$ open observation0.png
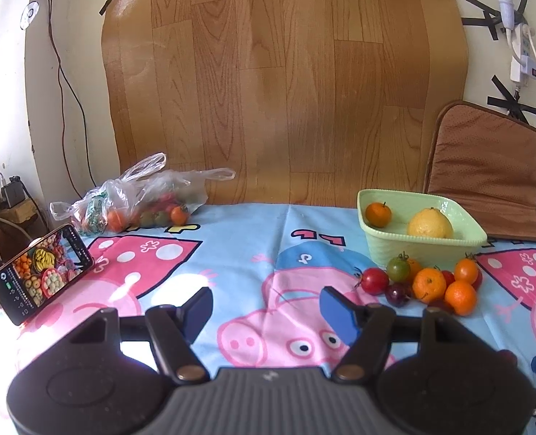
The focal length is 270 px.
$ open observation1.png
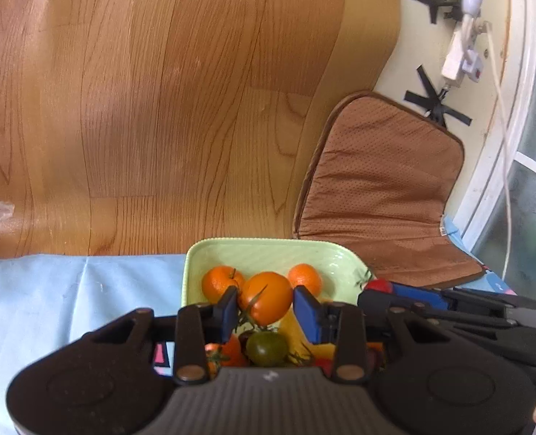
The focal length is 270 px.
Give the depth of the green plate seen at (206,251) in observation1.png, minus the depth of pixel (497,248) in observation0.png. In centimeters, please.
-6.9 cm
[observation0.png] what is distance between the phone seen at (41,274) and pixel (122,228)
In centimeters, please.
17.5 cm
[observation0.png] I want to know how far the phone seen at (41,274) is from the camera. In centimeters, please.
24.8 cm
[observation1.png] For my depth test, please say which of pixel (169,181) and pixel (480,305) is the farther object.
Pixel (169,181)
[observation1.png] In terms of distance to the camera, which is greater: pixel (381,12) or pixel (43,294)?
Pixel (381,12)
